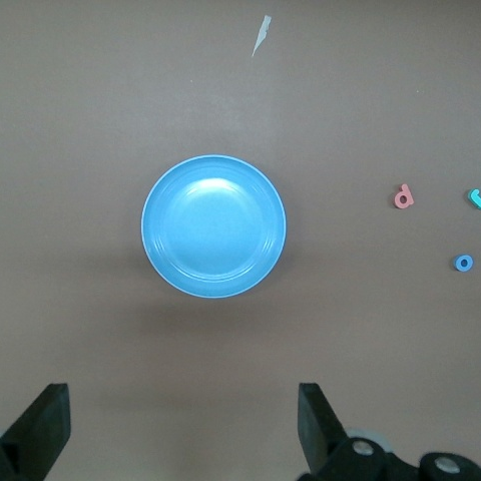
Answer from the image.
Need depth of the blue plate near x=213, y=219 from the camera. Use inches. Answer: 21.7in
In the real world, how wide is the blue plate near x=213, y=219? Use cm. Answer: 19.7cm
